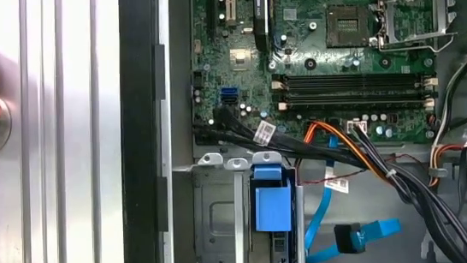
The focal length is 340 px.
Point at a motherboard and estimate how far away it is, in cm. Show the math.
Position in the image: (307, 36)
Endpoints: (192, 46), (433, 46)
Size in the image = 433 - 192 = 241 px
True size ≈ 23.4 cm
Distance = focal length × true size / size in the image = 340 × 23.4 / 241 = 33.0 cm
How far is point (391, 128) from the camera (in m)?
0.339
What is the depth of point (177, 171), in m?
0.205
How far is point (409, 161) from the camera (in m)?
0.345
